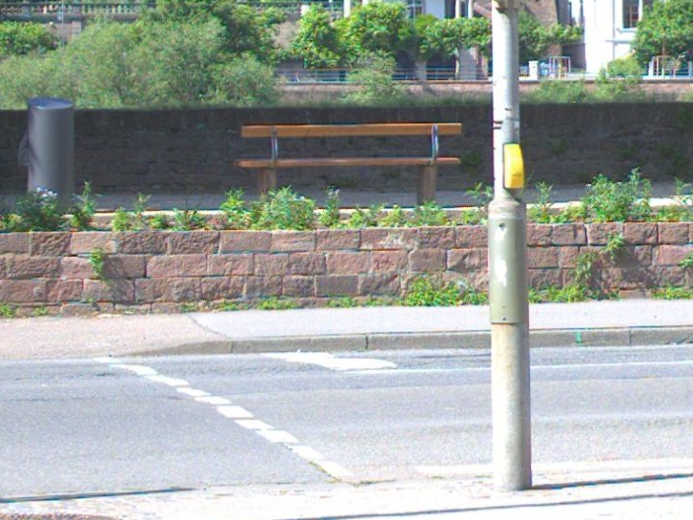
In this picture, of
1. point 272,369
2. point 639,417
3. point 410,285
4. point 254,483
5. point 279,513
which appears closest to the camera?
point 279,513

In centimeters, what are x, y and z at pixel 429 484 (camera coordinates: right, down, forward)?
(38, 101, 1484)

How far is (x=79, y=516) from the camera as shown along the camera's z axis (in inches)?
524

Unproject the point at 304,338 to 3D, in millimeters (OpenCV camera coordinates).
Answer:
(-305, 569, 23942)

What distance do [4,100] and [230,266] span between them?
32.0 feet

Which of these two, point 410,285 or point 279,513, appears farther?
point 410,285

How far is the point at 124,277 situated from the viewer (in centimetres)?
2652

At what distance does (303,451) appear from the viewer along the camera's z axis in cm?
1600

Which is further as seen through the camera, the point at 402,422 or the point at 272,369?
the point at 272,369

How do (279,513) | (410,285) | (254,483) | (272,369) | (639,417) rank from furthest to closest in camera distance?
(410,285) > (272,369) > (639,417) > (254,483) > (279,513)

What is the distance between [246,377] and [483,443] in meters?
4.51

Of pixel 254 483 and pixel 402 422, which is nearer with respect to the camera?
pixel 254 483

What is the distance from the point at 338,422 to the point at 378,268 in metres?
9.17

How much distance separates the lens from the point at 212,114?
1425 inches

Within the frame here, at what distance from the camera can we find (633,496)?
13.6 metres

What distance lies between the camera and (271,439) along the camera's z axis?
16.4 meters

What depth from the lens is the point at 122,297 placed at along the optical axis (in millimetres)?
26570

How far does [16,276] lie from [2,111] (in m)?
8.53

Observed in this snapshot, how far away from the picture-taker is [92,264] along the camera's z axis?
26469 millimetres

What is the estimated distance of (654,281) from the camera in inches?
1080

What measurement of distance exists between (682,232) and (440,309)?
2.30 m

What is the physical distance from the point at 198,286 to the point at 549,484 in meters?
13.4

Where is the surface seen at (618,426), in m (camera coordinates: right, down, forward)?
(1.40, 0.85, 16.81)
